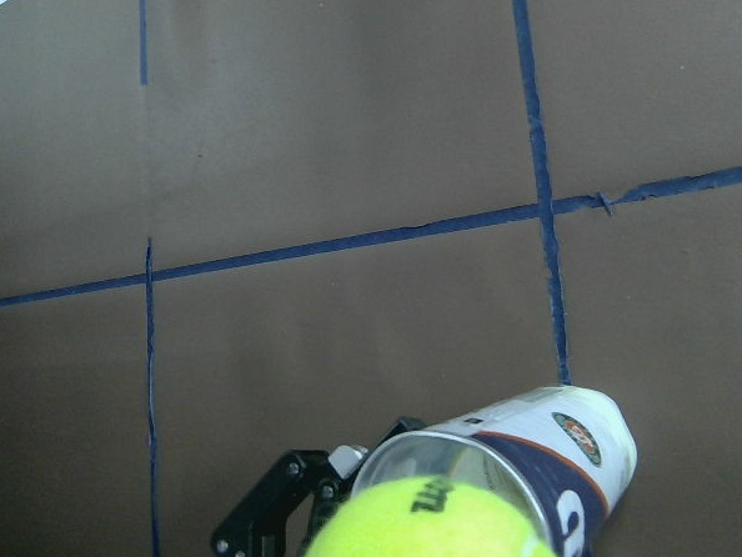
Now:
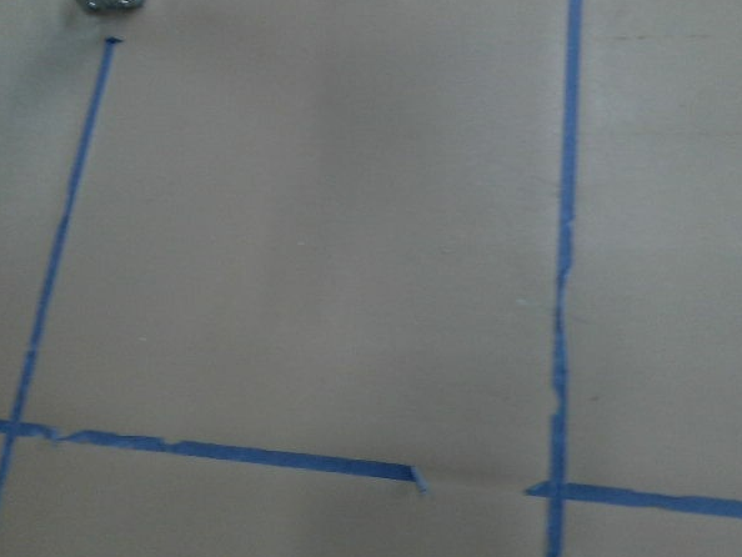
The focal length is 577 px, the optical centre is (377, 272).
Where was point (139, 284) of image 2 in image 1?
[650, 9]
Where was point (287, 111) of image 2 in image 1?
out of view
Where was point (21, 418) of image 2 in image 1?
[553, 196]
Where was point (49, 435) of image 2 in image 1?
[596, 203]
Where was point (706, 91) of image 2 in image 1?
out of view
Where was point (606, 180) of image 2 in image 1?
out of view
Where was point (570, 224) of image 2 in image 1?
out of view
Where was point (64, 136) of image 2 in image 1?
out of view
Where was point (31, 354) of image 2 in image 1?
[537, 130]
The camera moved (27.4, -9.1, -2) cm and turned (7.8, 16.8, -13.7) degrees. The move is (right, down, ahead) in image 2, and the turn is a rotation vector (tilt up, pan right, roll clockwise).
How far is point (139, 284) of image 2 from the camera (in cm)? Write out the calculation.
Same point in image 1: (650, 9)
Lens distortion: small
With the camera's turn undone = (650, 9) rotated by (-7.8, -16.8, 13.7) degrees = (495, 161)
Shift in x = 495 − 139 = 356 px
Pixels from centre = 495 − 377 = 118 px
Depth = (focal length × move right − pixels from centre × move ahead) / shift = (577 × 27.4 − 118 × (-2)) / 356 = (15809.8 − (-236)) / 356 = 16045.8 / 356 = 45.1 cm
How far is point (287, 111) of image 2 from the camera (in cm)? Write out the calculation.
Same point in image 1: out of view, so can't triangulate
Depth by eye ≈ 46.6 cm
